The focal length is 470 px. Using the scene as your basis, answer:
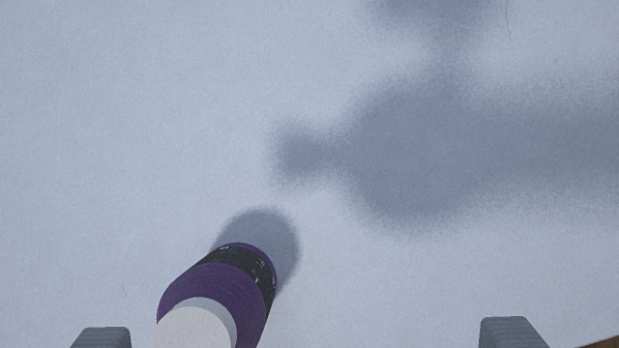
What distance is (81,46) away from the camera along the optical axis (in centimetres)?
27.5

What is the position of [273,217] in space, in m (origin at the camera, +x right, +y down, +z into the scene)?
(-0.021, 0.026, 0.273)

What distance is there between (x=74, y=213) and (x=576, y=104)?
0.981 ft

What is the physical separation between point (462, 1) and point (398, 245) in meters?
0.146

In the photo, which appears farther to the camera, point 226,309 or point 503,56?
point 503,56

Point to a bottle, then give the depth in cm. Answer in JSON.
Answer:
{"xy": [218, 301], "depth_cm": 18.7}

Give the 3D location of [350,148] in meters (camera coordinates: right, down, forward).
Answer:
(0.024, -0.015, 0.272)

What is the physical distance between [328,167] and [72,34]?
17.0 cm

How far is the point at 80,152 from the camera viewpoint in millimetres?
275

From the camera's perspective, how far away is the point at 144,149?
0.901 ft

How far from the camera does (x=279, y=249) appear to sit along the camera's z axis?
273 millimetres

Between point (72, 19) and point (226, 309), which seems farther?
point (72, 19)

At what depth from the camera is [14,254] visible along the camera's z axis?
0.906 ft

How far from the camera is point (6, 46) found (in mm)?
276

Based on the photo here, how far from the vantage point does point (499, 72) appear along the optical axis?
10.66 inches

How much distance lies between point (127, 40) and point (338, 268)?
182mm

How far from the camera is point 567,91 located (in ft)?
0.887
